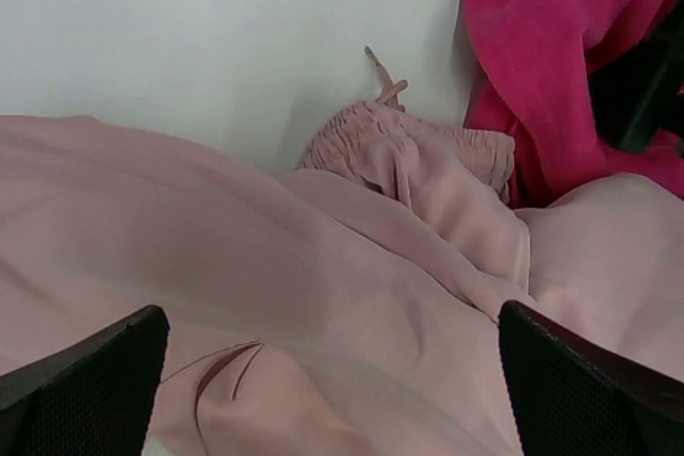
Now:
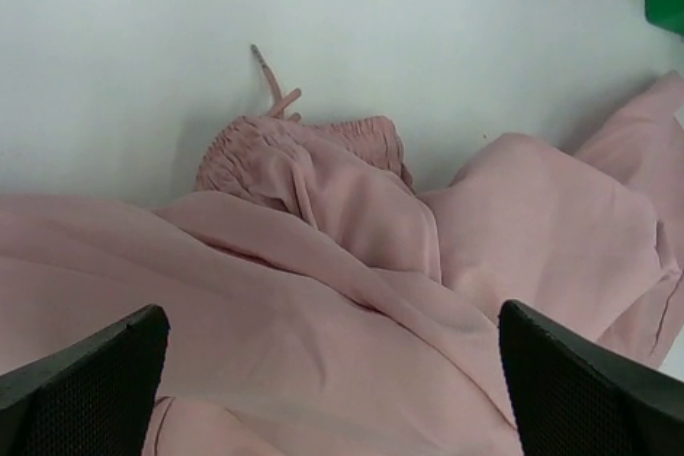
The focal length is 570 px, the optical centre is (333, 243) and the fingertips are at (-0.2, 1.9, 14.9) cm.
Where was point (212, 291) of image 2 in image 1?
[322, 251]
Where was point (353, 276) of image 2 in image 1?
[453, 269]
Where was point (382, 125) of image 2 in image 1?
[498, 142]
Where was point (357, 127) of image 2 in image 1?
[472, 137]
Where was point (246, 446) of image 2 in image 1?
[314, 408]
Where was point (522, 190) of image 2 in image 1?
[622, 226]
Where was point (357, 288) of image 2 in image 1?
[456, 280]
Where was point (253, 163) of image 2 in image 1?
[362, 146]
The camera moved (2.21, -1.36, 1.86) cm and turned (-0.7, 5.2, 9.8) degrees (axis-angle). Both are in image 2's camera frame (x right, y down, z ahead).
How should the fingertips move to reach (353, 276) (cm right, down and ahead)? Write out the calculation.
In image 1: (453, 269)
Lens distortion: small
Corrected for the turn = (453, 269) rotated by (0.7, -5.2, -9.8) degrees = (402, 246)
Shift in x = 402 − 353 = 49 px
Pixels from centre = 402 − 333 = 69 px
Depth = (focal length × move right − pixels from centre × move ahead) ÷ shift = (570 × 2.21 − 69 × 1.86) ÷ 49 = (1259.7 − 128.34) ÷ 49 = 1131.36 ÷ 49 = 23.1 cm
Right of the camera = (x − centre x) × depth ÷ focal length = (353 − 333) × 23.1 ÷ 570 = 0.8 cm
Down from the camera = (y − centre y) × depth ÷ focal length = (276 − 243) × 23.1 ÷ 570 = 1.3 cm
From the fingertips = (right, down, depth) − fingertips = (0.8, 1.3, 23.1) − (-0.2, 1.9, 14.9) = (1.0, -0.6, 8.2) cm
Would closing now pinch that exact spot? no
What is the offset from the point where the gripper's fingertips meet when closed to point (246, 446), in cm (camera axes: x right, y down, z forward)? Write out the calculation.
In image 1: (314, 408)
Lens distortion: small
Corrected for the turn = (314, 408) rotated by (0.7, -5.2, -9.8) degrees = (290, 407)
Shift in x = 290 − 246 = 44 px
Pixels from centre = 290 − 333 = -43 px
Depth = (focal length × move right − pixels from centre × move ahead) ÷ shift = (570 × 2.21 − (-43) × 1.86) ÷ 44 = (1259.7 − (-79.98)) ÷ 44 = 1339.68 ÷ 44 = 30.4 cm
Right of the camera = (x − centre x) × depth ÷ focal length = (246 − 333) × 30.4 ÷ 570 = -4.6 cm
Down from the camera = (y − centre y) × depth ÷ focal length = (446 − 243) × 30.4 ÷ 570 = 10.8 cm
From the fingertips = (right, down, depth) − fingertips = (-4.6, 10.8, 30.4) − (-0.2, 1.9, 14.9) = (-4.4, 8.9, 15.5) cm
Would closing now pinch that exact spot? no
